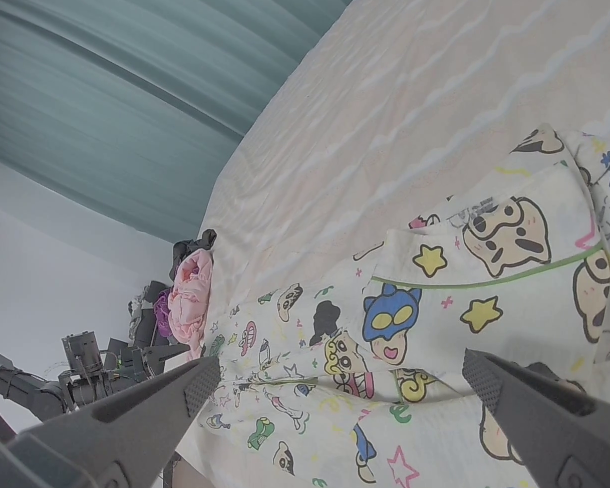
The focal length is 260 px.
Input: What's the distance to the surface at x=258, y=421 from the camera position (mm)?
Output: From the viewpoint of this photo, the surface at x=258, y=421 is 273 mm away.
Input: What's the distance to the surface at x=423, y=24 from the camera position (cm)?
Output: The surface at x=423, y=24 sits 29.3 cm from the camera.
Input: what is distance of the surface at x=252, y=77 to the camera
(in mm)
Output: The z-distance from the camera to the surface at x=252, y=77 is 1354 mm.
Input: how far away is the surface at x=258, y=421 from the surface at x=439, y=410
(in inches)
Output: The estimated distance from the surface at x=258, y=421 to the surface at x=439, y=410 is 9.2 in.
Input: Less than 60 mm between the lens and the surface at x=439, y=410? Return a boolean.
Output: false
